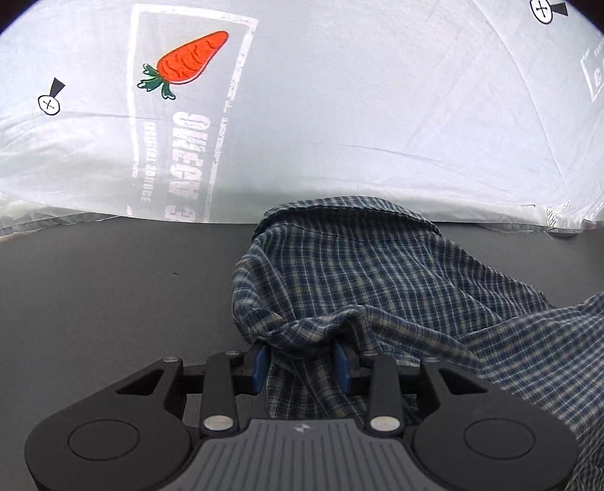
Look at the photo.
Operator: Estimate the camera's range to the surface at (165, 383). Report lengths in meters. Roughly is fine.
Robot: The surface at (165, 383) sits about 0.07 m away.
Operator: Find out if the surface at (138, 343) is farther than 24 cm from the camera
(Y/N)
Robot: N
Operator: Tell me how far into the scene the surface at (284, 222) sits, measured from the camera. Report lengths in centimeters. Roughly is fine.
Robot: 22 cm, roughly.
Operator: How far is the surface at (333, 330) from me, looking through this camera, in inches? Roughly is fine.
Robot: Around 5 in.
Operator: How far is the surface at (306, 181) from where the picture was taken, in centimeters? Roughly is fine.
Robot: Estimated at 25 cm.
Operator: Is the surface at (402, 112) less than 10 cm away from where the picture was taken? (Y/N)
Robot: N
